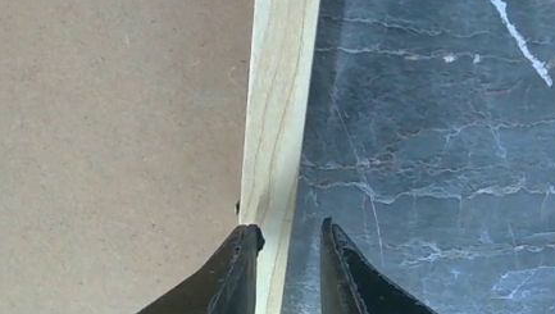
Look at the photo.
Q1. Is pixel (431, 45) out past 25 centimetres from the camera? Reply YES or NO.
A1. NO

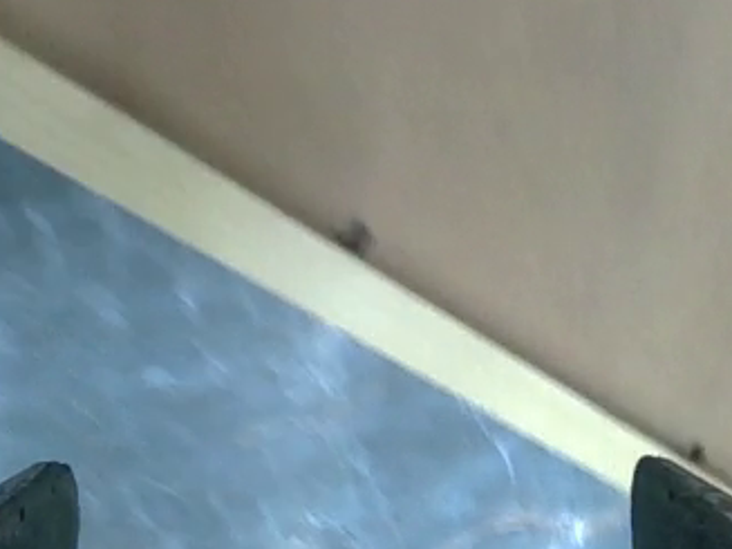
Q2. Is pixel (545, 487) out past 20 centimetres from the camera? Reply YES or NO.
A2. YES

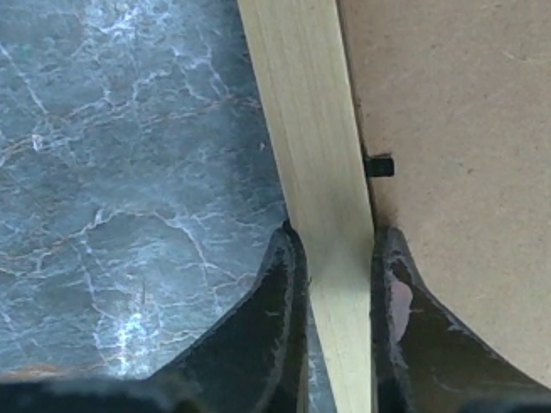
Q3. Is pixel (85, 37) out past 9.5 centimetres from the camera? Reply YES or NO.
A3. YES

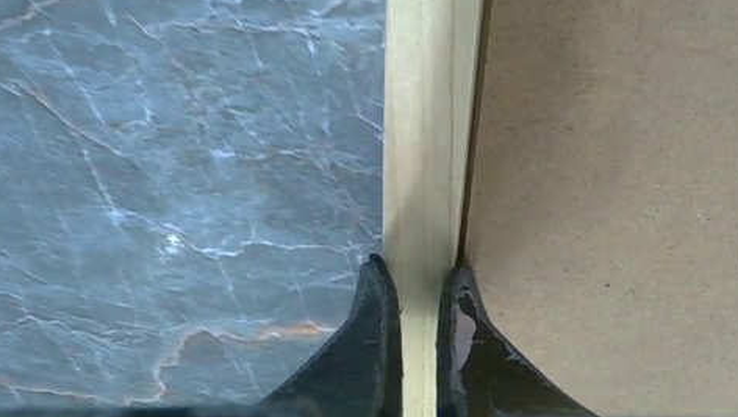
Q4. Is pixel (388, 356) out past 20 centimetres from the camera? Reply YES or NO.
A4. NO

